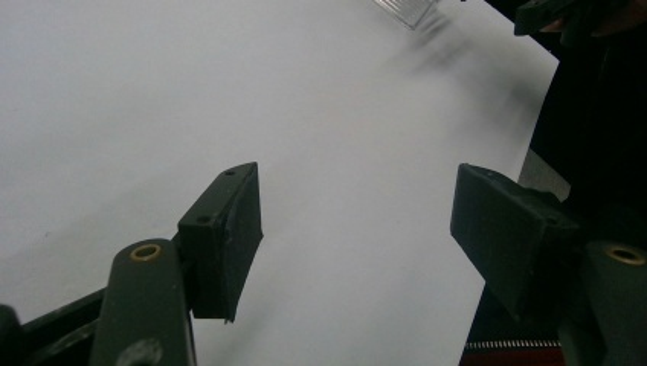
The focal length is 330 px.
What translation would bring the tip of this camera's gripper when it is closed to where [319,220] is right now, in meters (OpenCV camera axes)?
(-0.012, 0.019, 0.078)

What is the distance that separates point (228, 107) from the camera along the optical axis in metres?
0.204

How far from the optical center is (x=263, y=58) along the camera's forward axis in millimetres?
239

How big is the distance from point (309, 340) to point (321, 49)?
218 millimetres

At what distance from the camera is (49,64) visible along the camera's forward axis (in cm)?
17.3

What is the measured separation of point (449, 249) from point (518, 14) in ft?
0.577

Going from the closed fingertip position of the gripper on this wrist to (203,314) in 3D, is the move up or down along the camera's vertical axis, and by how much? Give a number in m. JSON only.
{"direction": "down", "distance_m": 0.029}

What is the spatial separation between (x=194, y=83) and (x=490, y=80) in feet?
1.034

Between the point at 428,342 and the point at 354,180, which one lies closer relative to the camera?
the point at 428,342

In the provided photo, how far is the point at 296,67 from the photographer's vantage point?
0.248m

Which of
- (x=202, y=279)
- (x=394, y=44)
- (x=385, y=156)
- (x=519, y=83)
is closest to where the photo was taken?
(x=202, y=279)

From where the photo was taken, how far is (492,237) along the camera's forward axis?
0.288ft

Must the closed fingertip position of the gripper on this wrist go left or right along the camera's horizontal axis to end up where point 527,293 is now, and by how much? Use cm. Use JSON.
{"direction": "right", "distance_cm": 3.7}

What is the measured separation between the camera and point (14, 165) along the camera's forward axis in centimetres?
14.3

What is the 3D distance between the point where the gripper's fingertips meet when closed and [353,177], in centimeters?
10.5

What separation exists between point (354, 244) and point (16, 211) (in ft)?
0.513

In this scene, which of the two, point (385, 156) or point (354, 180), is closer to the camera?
point (354, 180)

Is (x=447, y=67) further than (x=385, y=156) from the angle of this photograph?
Yes

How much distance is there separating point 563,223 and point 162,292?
0.082 m

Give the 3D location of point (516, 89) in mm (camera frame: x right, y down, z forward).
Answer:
(223, -109, 380)

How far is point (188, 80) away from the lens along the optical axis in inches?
8.00

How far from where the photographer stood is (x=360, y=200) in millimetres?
209

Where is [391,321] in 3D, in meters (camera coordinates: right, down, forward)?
(0.036, 0.073, 0.175)

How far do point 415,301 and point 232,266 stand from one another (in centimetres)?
13.9

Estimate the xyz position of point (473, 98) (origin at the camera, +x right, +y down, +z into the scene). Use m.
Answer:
(0.151, -0.085, 0.331)

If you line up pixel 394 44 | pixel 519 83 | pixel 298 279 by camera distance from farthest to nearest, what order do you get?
1. pixel 519 83
2. pixel 394 44
3. pixel 298 279

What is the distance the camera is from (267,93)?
22.3cm
